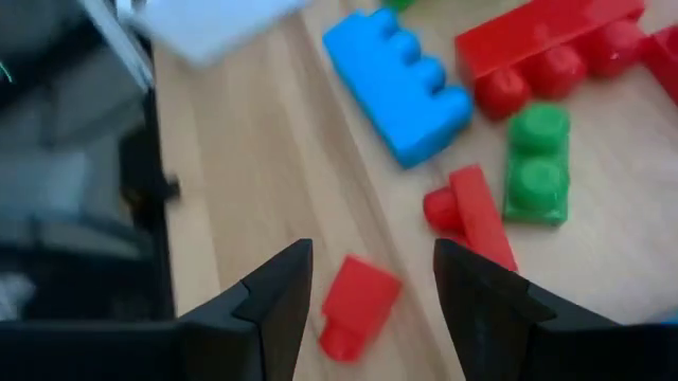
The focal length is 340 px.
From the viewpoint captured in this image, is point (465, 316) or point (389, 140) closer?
point (465, 316)

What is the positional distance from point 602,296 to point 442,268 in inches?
5.35

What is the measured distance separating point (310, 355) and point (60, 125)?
427 mm

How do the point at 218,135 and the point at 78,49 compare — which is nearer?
the point at 218,135

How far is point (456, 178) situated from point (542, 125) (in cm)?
5.1

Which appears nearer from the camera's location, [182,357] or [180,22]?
[182,357]

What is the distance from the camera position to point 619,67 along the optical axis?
7.75 inches

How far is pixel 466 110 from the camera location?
214 millimetres

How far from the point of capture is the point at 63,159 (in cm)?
39.2

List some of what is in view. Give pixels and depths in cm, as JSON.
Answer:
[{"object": "small red block", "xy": [354, 305], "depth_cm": 18.9}, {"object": "long red bar", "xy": [551, 42], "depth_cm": 19.7}, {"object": "green two-stud block", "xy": [538, 162], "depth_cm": 17.2}, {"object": "blue block", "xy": [399, 83], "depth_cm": 22.6}]

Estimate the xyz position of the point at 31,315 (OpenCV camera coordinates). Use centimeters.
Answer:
(-28.9, 11.6, 31.8)

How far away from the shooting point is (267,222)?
0.264 m

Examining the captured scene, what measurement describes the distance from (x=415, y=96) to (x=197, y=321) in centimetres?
19.4

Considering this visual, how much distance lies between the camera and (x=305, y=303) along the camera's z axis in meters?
0.095

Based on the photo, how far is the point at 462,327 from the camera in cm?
8.5

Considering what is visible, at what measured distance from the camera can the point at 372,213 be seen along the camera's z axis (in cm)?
23.6

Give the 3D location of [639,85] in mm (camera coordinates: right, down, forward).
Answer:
(177, -63, 201)

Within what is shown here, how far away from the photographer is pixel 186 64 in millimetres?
369
